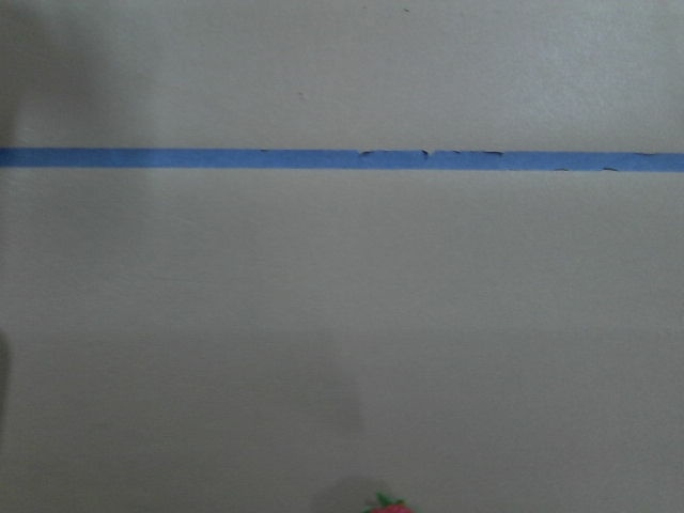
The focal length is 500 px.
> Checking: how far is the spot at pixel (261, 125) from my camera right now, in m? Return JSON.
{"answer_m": 0.238}
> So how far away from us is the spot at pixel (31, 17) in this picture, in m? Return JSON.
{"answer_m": 0.246}
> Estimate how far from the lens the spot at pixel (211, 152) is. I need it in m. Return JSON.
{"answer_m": 0.235}
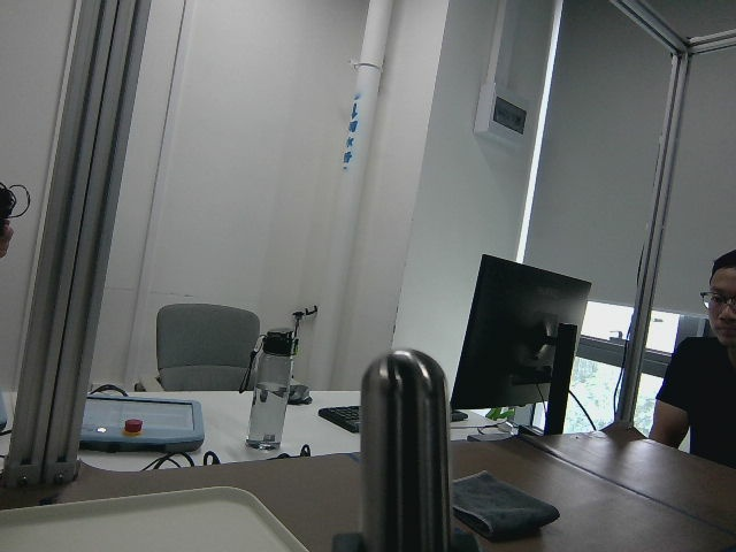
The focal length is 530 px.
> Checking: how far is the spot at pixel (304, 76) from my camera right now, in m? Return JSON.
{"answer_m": 2.920}
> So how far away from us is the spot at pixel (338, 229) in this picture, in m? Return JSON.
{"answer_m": 2.795}
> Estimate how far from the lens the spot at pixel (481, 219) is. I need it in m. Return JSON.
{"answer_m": 2.814}
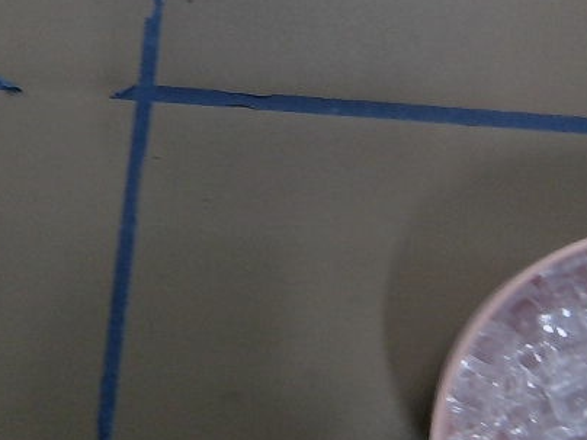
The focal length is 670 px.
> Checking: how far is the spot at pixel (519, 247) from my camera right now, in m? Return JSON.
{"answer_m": 0.390}
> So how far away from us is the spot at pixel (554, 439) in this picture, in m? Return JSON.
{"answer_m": 0.335}
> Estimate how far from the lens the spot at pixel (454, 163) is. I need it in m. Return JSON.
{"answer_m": 0.390}
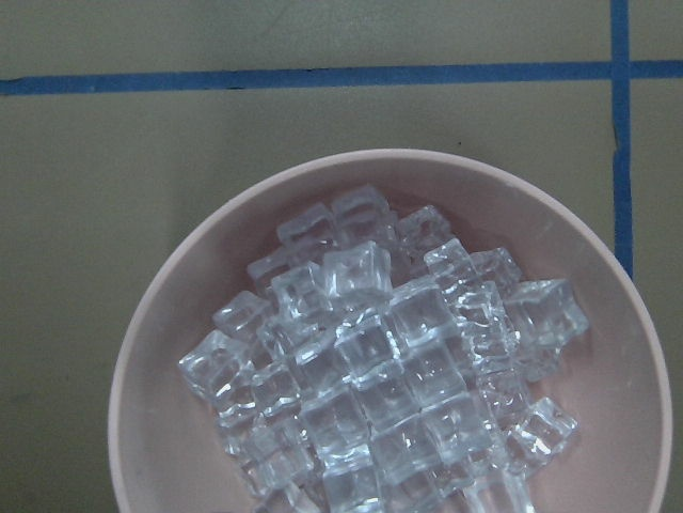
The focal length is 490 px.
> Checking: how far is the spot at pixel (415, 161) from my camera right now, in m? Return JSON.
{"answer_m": 0.177}
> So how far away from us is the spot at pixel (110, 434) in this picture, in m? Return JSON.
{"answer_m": 0.174}
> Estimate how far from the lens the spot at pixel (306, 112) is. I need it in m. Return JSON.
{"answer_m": 0.270}
